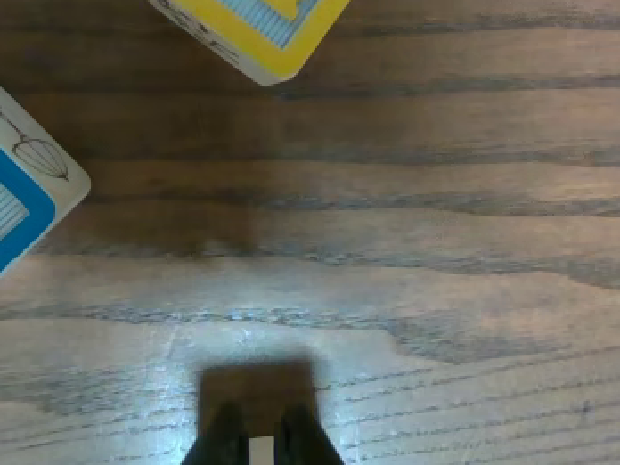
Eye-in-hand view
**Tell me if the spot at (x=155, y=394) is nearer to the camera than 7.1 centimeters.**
nope

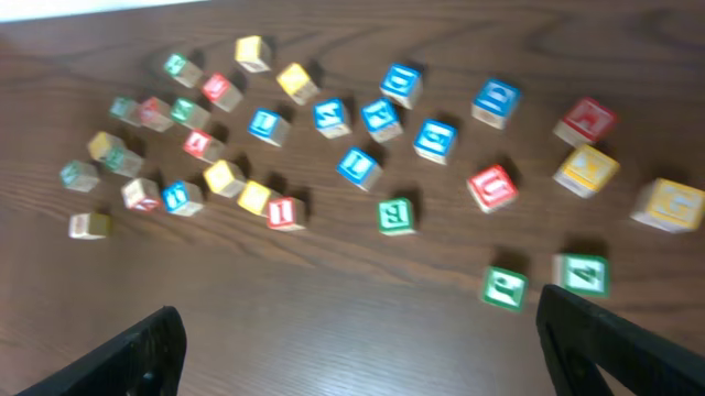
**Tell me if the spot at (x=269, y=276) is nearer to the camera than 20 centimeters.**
nope

